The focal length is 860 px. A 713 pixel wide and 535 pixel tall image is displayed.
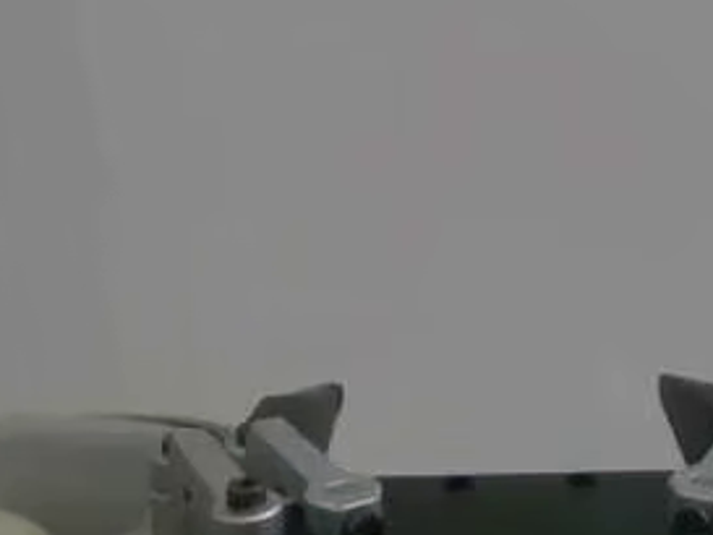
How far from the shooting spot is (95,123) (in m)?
0.707

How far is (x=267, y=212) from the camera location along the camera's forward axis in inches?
27.28

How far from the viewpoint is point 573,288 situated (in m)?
0.655

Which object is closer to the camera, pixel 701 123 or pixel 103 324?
pixel 701 123

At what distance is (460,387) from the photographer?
2.195 ft

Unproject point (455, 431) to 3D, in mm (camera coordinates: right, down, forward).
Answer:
(78, 126, 669)

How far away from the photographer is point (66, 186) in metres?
0.712

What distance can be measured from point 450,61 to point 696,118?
19.7 centimetres

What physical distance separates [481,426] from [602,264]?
0.156 meters

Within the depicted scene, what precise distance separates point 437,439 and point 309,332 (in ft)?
0.426

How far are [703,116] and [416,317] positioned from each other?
0.902 feet

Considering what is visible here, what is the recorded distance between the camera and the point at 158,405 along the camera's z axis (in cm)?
71.3

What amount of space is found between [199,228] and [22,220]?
14.0 centimetres

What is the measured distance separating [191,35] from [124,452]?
370mm

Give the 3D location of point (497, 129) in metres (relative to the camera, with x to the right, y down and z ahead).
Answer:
(0.111, -0.108, 0.661)

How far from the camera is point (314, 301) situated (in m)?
0.691

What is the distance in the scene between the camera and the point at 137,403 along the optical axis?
0.714 m

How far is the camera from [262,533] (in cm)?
14.9

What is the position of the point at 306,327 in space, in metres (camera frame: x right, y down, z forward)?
(-0.036, 0.046, 0.692)

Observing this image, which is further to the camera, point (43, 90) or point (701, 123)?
point (43, 90)
